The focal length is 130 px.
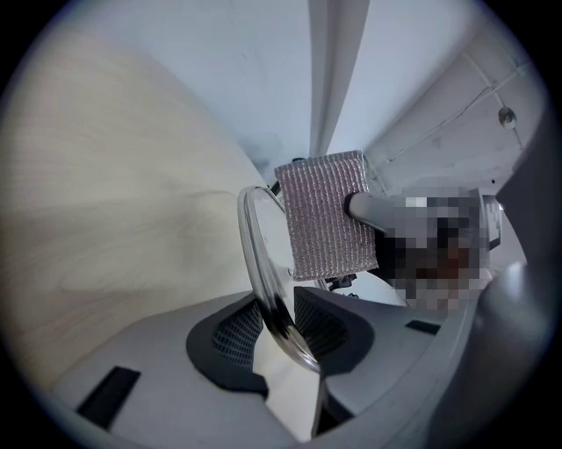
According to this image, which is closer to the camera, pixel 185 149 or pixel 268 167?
pixel 185 149

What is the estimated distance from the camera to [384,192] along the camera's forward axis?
10.157ft

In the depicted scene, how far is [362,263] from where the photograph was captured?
0.409 feet

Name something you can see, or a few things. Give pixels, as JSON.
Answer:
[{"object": "glass pot lid", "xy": [255, 255]}]

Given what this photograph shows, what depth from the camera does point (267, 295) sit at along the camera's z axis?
0.287ft

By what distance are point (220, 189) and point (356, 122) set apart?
4.994ft

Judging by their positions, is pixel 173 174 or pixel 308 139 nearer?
pixel 173 174

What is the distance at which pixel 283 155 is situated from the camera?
1.409 meters

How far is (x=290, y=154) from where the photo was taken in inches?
57.57

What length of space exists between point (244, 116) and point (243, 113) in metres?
0.023

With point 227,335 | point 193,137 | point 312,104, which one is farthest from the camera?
point 312,104

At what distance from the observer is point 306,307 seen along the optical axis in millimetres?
83

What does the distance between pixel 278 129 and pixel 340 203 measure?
1.069 metres

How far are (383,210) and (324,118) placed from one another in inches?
53.63

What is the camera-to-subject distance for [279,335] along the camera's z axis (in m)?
0.077

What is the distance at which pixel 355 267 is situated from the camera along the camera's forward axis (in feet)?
0.415

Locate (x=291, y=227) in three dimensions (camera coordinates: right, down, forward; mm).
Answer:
(13, 6, 134)

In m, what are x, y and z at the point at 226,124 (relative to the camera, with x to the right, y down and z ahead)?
(-0.302, -0.548, 0.626)
